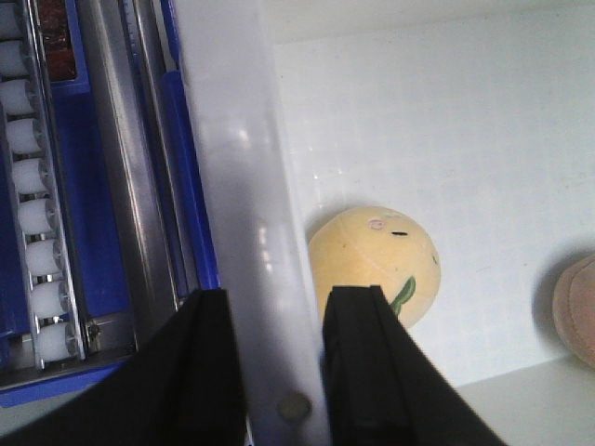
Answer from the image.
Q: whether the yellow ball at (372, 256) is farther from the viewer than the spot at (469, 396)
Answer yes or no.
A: No
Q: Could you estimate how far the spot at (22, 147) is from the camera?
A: 395 mm
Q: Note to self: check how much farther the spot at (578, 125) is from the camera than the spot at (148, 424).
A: 283 mm
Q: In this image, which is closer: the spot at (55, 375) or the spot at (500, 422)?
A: The spot at (500, 422)
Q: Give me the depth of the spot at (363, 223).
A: 260 mm
